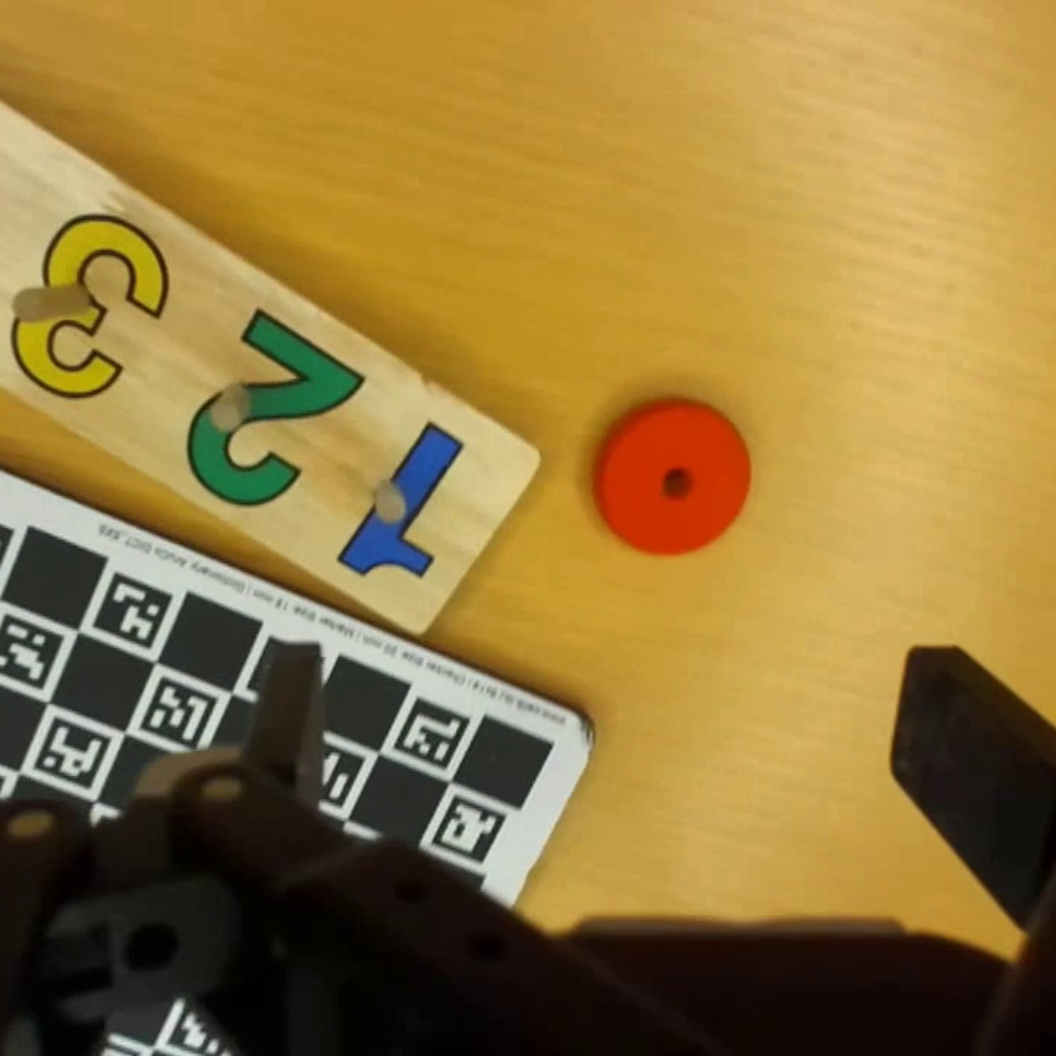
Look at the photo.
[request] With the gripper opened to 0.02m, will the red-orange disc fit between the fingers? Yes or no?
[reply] no
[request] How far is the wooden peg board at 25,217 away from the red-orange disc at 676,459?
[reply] 0.154m
